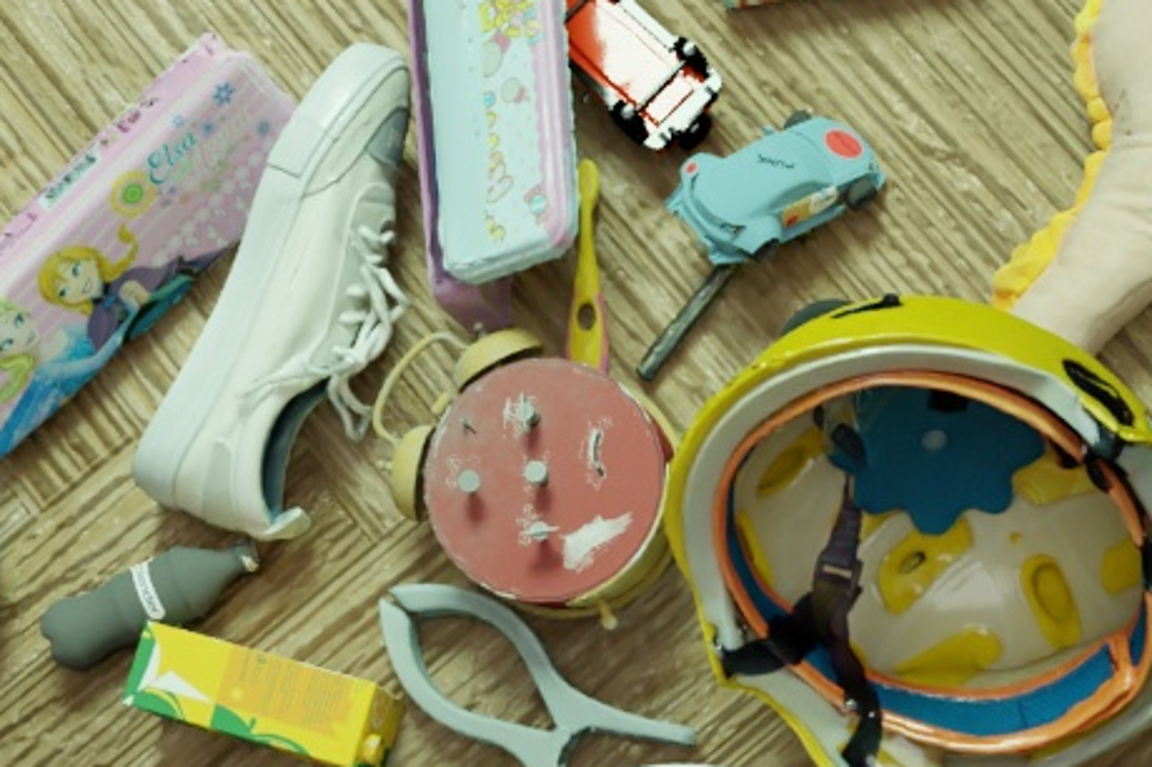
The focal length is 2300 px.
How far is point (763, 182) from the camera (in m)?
1.057
